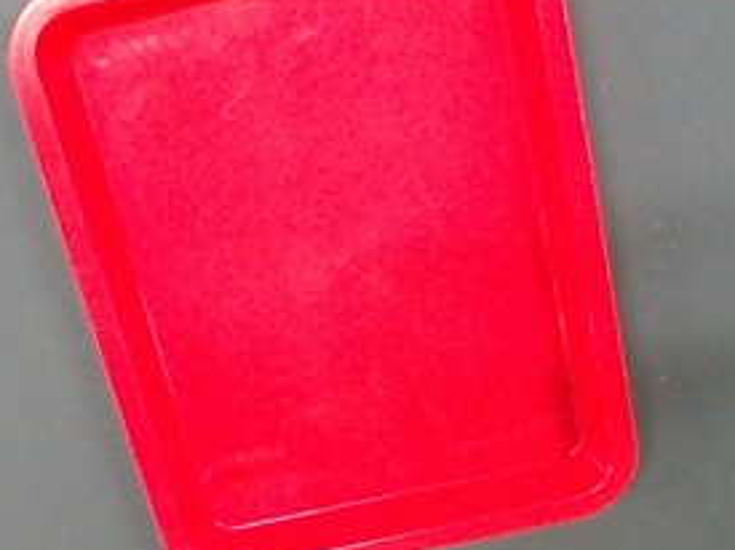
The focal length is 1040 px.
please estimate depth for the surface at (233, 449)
about 22.9 in

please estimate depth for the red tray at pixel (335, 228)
about 21.7 in

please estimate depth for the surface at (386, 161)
about 21.4 in

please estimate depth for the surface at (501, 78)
about 21.1 in

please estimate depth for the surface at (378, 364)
about 22.5 in

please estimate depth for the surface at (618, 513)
about 23.6 in

